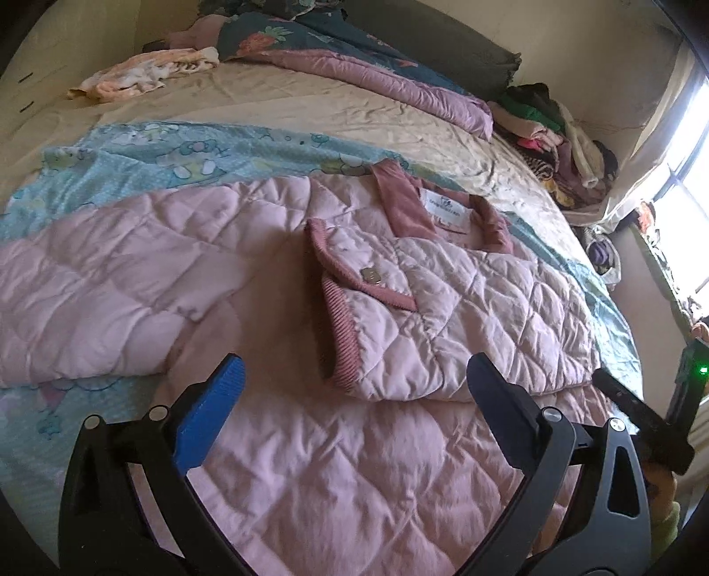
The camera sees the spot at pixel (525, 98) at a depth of 114.3 cm.
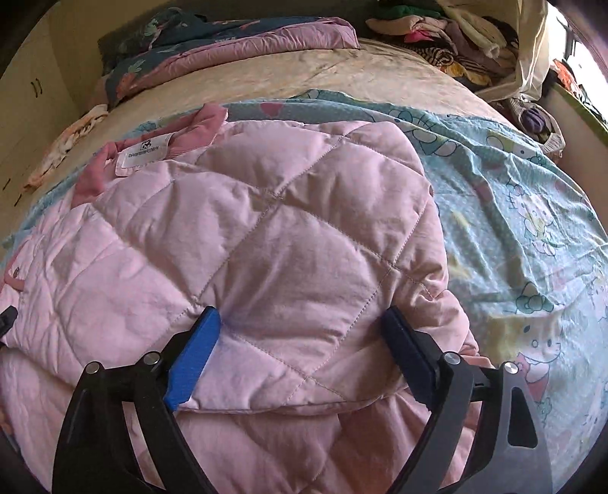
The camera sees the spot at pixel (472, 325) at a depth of 11.2 cm.
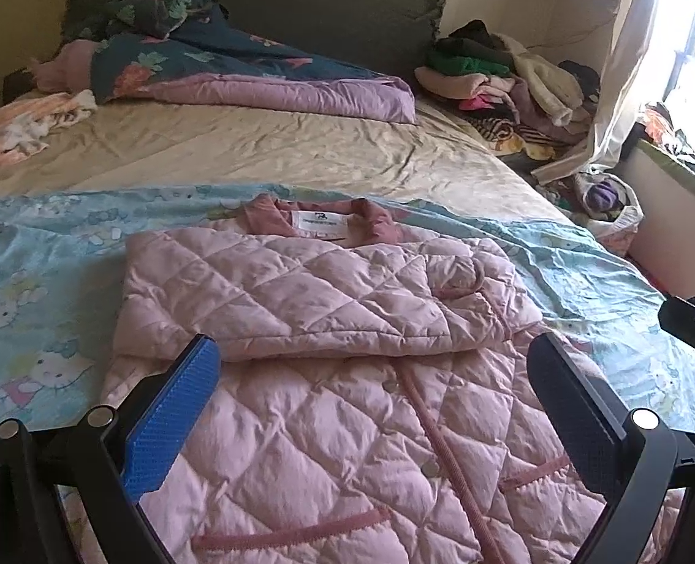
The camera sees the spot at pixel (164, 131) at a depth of 85.1 cm.
